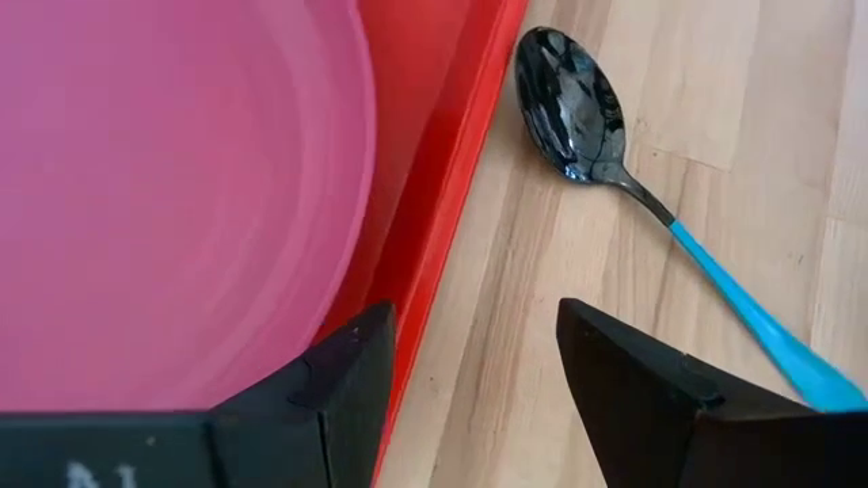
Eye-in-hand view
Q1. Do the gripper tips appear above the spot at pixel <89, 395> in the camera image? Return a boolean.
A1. true

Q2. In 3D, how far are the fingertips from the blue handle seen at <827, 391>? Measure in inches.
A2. around 6.5 in

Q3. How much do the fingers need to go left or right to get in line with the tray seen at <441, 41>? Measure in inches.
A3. left: 0.4 in

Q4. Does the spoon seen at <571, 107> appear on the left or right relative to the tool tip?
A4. right

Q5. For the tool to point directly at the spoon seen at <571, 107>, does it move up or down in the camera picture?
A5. up

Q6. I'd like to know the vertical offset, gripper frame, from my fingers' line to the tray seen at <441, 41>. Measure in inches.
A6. up: 2.9 in

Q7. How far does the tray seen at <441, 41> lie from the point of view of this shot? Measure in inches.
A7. around 7.0 in

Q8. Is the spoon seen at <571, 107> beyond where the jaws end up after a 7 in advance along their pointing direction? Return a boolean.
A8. false

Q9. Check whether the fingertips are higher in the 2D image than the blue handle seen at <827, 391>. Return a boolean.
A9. true

